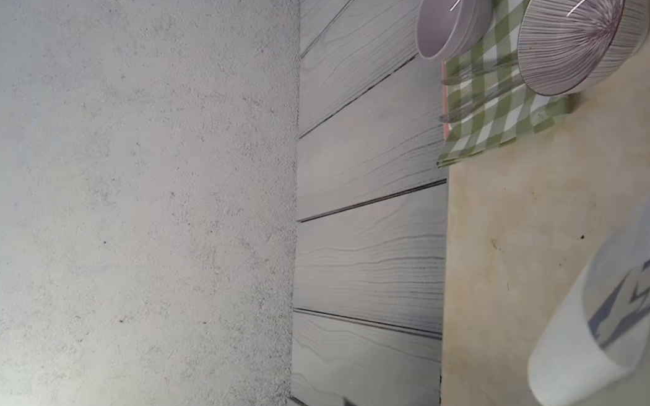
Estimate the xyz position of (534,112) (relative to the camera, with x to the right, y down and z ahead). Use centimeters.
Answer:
(20.4, -8.4, 43.3)

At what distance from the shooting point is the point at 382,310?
2.182 ft

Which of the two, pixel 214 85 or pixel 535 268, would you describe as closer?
pixel 535 268

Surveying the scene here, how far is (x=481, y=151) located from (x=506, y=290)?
14.9 cm

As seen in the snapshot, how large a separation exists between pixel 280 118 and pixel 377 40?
199 mm

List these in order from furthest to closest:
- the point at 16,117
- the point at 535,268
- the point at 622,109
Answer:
the point at 16,117, the point at 535,268, the point at 622,109

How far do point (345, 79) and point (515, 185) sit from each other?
0.975 ft

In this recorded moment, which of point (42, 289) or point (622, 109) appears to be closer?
point (622, 109)

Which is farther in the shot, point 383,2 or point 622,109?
point 383,2

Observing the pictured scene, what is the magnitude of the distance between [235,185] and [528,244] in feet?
1.270

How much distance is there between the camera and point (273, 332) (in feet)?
2.064

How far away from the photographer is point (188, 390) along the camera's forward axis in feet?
1.960

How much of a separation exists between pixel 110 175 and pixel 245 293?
0.842ft

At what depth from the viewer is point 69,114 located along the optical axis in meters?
0.564

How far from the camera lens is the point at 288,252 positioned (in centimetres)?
63.7

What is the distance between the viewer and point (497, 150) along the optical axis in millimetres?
518

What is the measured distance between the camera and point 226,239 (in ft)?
2.018

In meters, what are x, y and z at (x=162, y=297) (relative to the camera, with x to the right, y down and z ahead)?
(-0.239, 0.128, 0.590)

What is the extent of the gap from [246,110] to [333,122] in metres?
0.138

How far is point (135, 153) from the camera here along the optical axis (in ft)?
1.922

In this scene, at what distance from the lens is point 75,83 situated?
0.566 m

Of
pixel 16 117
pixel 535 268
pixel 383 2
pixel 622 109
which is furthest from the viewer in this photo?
pixel 383 2

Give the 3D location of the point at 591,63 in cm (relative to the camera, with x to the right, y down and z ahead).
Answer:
(22.0, -11.0, 37.0)
